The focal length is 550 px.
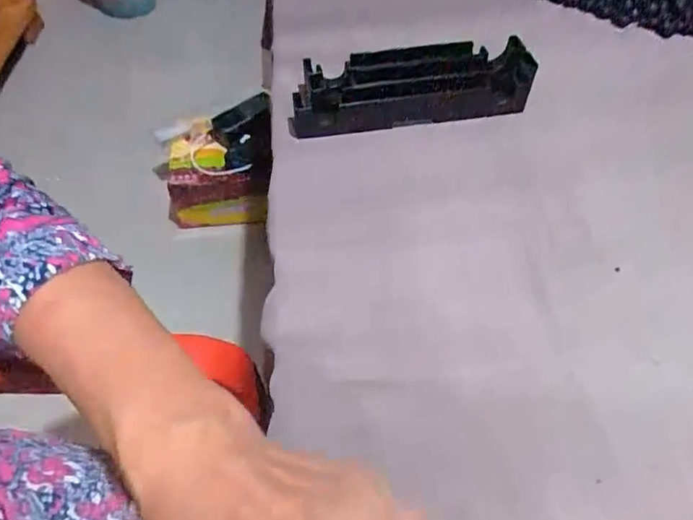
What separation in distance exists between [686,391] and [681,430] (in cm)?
2.4

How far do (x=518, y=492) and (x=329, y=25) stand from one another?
0.442 m

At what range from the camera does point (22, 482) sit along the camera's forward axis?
299mm

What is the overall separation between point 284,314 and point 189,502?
0.150 m

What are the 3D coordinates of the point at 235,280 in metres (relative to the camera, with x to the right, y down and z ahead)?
(-0.238, 0.044, 1.163)

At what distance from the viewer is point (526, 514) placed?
0.262 metres

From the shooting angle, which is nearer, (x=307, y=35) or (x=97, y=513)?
(x=97, y=513)

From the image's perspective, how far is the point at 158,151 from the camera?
1.109 metres

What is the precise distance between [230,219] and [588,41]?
0.720 m

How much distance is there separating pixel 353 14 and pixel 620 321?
38.0 centimetres

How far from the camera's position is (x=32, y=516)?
0.287 meters

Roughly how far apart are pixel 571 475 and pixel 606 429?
0.035 metres

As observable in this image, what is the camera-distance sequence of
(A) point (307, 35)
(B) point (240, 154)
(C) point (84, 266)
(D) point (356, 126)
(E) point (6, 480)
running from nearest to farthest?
1. (C) point (84, 266)
2. (E) point (6, 480)
3. (D) point (356, 126)
4. (A) point (307, 35)
5. (B) point (240, 154)

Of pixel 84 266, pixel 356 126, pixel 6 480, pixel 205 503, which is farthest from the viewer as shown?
pixel 356 126

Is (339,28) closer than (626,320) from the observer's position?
No

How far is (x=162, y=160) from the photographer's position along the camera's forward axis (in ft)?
3.394

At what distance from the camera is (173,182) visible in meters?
1.042

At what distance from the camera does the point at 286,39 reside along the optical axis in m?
0.519

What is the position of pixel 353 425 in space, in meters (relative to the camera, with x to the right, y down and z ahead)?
(0.004, 0.092, 0.301)

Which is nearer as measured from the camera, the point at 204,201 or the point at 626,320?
the point at 626,320

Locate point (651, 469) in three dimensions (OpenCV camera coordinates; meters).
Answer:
(0.156, 0.107, 0.279)

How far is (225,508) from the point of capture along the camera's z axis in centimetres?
19.9

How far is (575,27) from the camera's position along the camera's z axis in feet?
1.879
